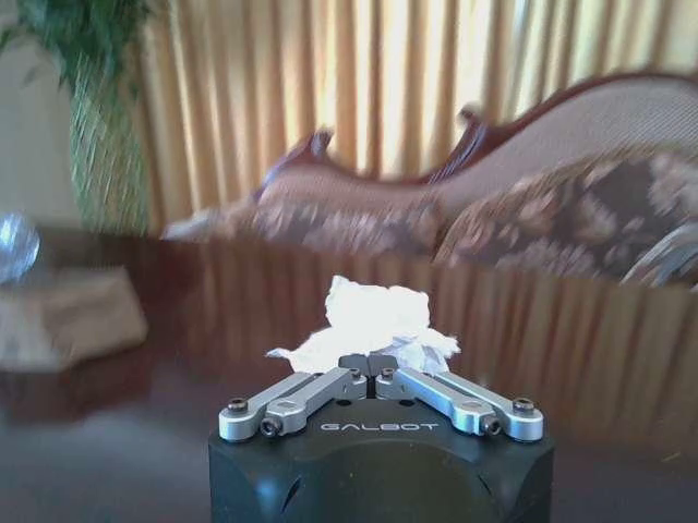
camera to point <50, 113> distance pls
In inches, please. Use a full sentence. The z-distance from the camera to point <50, 113> is 96.3 inches.
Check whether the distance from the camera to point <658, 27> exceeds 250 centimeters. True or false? false
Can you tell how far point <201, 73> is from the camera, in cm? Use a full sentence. Point <201, 73> sits 233.3 centimeters from the camera.
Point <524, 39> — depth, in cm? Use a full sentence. The camera is separated from point <524, 39> by 179.4 centimeters.
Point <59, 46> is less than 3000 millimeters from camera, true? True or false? true
